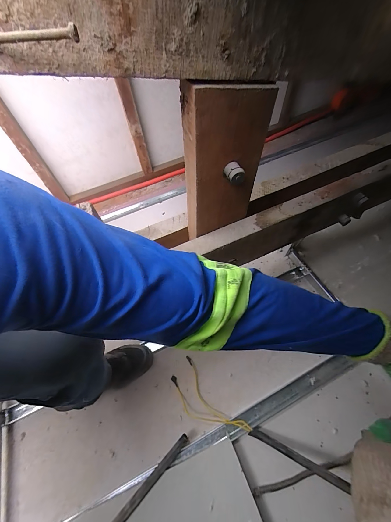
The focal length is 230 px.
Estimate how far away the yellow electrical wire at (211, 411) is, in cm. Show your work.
Edges: (185, 357), (250, 432)
True size ≈ 31.0 cm
Size in pixels = √((250 − 185)² + (432 − 357)²) = 99 px
Depth = focal length × true size / size in pixels = 230 × 31.0 / 99 = 72.0 cm
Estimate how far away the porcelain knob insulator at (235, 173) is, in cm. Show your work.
Edges: (226, 164), (242, 182)
True size ≈ 3.6 cm
Size in pixels = √((242 − 226)² + (182 − 164)²) = 24 px
Depth = focal length × true size / size in pixels = 230 × 3.6 / 24 = 34.5 cm
